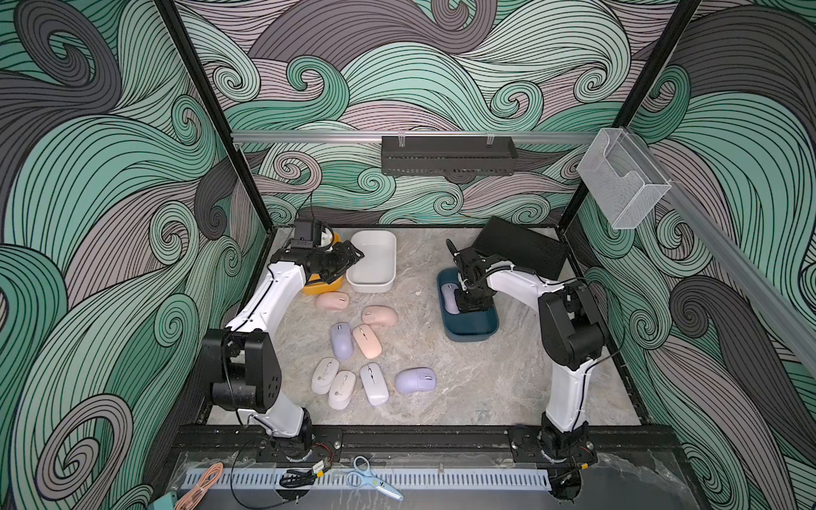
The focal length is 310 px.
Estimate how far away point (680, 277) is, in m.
0.757
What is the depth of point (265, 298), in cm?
51.8
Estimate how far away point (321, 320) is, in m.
0.978
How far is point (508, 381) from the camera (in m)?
0.850
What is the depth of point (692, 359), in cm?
72.9
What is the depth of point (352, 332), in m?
0.928
